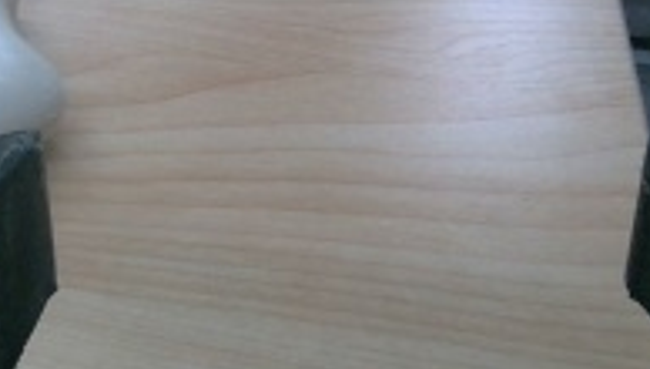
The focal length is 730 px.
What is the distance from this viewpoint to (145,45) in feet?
0.714

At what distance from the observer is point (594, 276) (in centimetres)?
15.3

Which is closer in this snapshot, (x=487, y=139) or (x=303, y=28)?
(x=487, y=139)

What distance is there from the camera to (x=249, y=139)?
7.30 inches

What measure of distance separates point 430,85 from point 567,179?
0.152ft

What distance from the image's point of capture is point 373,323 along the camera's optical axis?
5.74 inches

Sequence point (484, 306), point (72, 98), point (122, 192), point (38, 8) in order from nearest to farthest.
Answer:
point (484, 306)
point (122, 192)
point (72, 98)
point (38, 8)

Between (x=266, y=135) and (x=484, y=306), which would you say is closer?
(x=484, y=306)

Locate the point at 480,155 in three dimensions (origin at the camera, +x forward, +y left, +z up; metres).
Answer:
(0.178, -0.037, 0.007)

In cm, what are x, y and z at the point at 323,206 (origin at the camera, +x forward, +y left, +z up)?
(16.8, 0.1, -0.5)

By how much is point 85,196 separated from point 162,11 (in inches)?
3.27

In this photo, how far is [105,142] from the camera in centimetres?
18.6

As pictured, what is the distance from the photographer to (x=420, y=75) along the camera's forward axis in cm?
20.2

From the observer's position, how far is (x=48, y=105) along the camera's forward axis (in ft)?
0.558

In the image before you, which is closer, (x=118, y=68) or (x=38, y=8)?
(x=118, y=68)

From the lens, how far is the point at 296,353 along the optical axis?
0.464ft

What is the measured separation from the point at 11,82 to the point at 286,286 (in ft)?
0.261

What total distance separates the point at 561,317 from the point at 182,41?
0.438 ft

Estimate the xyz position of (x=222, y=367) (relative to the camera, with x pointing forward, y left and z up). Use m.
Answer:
(0.139, 0.019, -0.034)

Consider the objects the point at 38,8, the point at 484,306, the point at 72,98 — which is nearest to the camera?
the point at 484,306

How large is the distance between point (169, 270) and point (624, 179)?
0.105 m

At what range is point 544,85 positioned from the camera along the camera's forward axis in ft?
0.648

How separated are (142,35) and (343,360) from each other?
5.08 inches
